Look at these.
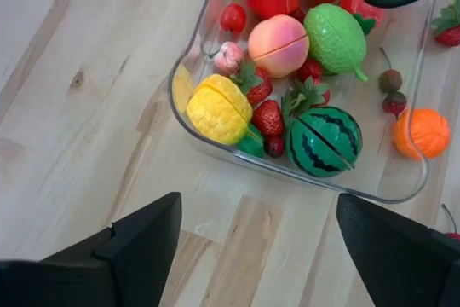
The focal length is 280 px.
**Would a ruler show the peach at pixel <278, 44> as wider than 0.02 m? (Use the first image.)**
yes

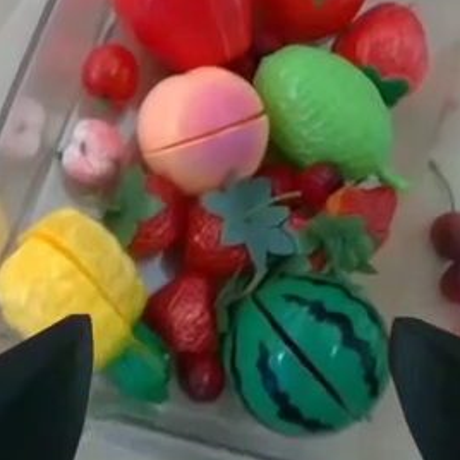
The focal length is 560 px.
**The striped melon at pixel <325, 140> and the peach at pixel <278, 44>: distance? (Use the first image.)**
around 0.089 m

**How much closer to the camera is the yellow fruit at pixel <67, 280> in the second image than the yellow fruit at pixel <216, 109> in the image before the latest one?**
0.028 m

